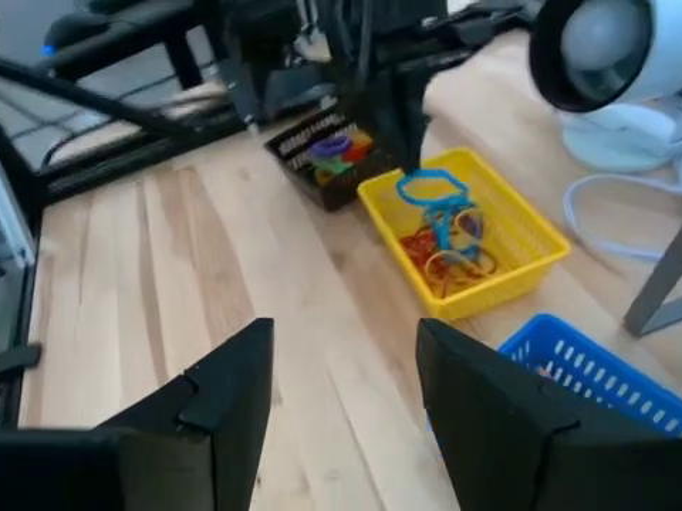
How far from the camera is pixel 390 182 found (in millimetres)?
445

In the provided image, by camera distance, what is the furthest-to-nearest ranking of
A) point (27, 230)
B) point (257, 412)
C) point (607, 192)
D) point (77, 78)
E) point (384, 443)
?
point (77, 78), point (27, 230), point (607, 192), point (384, 443), point (257, 412)

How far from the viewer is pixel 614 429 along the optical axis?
0.061 m

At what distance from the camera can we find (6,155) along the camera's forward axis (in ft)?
1.781

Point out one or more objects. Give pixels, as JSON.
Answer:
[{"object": "blue rubber band", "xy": [428, 185]}]

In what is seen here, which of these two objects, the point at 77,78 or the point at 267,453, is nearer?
the point at 267,453

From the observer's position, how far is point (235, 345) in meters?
0.086

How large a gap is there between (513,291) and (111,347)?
36.8 centimetres

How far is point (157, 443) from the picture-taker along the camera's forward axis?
0.042 metres

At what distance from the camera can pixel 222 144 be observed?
0.631 m

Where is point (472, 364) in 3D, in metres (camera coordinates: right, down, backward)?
(0.022, 0.019, -0.081)

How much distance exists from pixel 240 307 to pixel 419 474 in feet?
0.708

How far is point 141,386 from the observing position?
1.296 ft

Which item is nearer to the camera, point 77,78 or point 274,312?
point 274,312

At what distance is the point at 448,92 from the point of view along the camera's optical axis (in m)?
0.623

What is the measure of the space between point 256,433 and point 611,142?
0.519m

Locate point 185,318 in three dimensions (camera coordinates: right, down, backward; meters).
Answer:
(-0.152, 0.062, -0.439)
